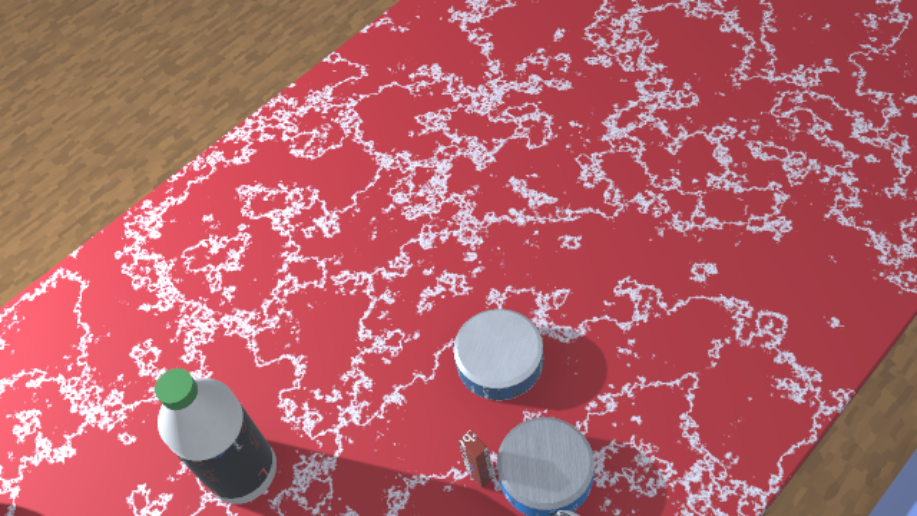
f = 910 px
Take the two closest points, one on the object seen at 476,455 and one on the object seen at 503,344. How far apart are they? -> Approx. 6 centimeters
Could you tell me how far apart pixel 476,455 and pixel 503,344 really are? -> Approx. 13 centimeters
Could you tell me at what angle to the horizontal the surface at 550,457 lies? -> Approx. 0 deg
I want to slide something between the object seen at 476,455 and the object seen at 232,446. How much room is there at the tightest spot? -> Approx. 18 centimeters
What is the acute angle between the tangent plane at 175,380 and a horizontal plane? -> Approx. 0 deg
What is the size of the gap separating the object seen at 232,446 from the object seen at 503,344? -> Approx. 19 centimeters
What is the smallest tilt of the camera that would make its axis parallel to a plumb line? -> Approx. 34 deg
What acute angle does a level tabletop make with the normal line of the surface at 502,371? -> Approx. 90 deg
